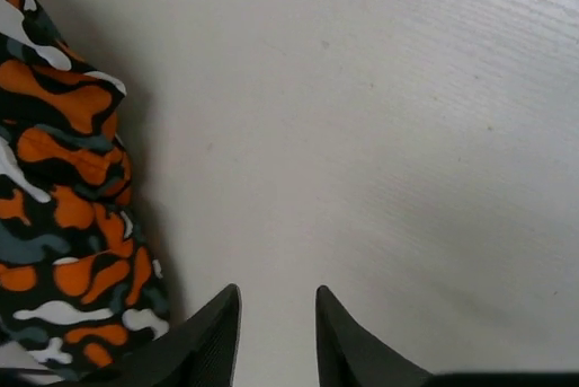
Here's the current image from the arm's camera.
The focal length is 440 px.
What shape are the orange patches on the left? Wavy, rounded blobs
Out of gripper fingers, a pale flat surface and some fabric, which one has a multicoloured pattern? Fabric
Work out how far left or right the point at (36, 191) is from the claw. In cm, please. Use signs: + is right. -17
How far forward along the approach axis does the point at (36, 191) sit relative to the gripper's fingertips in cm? 13
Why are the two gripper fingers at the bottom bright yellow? They aren't; they're black.
